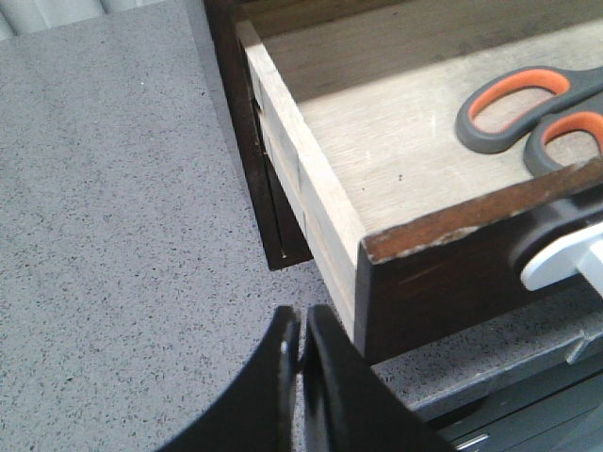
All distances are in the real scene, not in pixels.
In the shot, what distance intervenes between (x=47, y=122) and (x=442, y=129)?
16.49 inches

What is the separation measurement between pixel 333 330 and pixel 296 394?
1.4cm

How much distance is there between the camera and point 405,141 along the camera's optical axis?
0.251m

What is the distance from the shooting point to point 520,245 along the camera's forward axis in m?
0.146

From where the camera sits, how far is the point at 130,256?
366 millimetres

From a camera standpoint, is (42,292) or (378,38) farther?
(42,292)

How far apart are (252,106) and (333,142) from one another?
48 millimetres

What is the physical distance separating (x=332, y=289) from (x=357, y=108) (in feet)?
0.396

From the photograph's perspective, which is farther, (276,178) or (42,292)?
(42,292)

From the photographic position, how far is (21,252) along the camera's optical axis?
378mm

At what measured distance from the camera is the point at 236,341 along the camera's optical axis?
312mm

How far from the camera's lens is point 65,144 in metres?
0.465

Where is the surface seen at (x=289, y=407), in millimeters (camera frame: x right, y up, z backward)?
(-2, -30, -71)

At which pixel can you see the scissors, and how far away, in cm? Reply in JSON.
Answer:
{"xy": [528, 113], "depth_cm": 24.4}

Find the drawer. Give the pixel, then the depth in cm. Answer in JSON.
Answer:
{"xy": [311, 180], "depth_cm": 16.8}

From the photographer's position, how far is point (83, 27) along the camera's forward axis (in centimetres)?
62.2

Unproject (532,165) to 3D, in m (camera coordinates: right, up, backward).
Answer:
(0.114, 0.021, -0.231)

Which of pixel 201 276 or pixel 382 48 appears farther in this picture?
pixel 201 276

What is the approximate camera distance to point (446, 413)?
312mm
